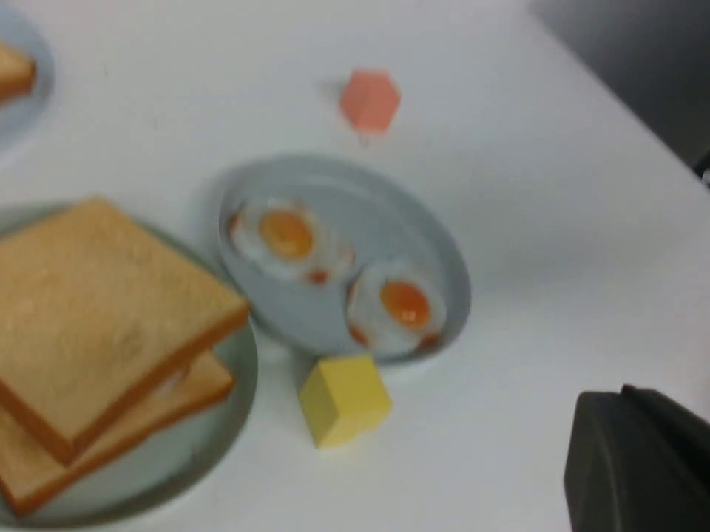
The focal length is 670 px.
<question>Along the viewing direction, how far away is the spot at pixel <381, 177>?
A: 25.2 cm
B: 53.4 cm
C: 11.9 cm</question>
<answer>B</answer>
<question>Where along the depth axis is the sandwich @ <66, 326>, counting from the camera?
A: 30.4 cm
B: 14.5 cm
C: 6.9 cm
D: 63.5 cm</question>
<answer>A</answer>
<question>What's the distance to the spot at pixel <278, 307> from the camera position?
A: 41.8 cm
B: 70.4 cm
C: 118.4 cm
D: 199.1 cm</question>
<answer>A</answer>
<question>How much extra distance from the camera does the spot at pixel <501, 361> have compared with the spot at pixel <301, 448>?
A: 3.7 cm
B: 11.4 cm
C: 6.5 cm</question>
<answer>B</answer>
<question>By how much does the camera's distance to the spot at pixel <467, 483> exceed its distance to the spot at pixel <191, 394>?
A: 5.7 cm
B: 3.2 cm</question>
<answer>A</answer>
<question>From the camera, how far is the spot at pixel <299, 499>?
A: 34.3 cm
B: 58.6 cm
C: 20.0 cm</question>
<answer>A</answer>
